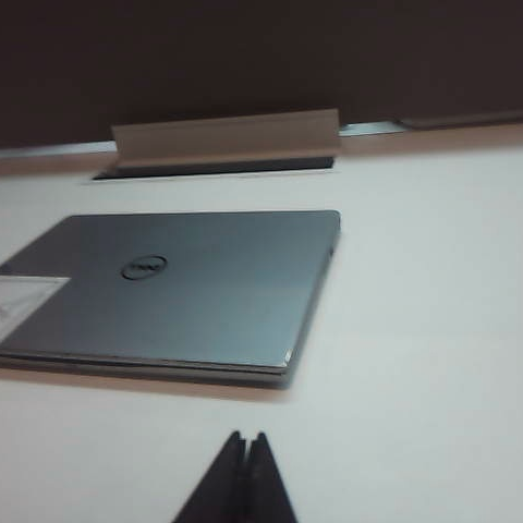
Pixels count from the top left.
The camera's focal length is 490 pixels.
1. How far off is the laptop at pixel (198, 296) from the hand's fingertips? Tell me briefly.
About 0.306m straight-line.
